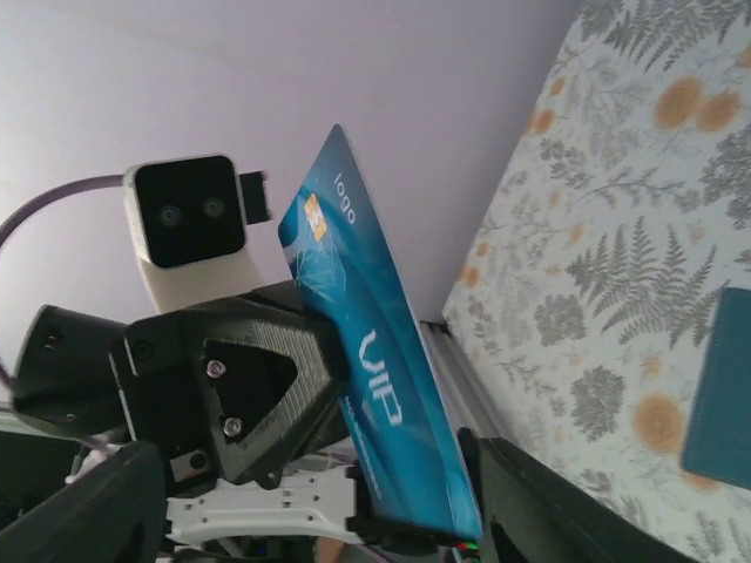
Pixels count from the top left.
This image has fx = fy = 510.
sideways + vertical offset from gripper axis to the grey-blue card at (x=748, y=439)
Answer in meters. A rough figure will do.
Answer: You'd move 0.23 meters right and 0.12 meters down.
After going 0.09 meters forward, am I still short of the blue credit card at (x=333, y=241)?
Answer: No
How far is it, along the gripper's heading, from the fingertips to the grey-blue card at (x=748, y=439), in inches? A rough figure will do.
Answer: 5 inches.
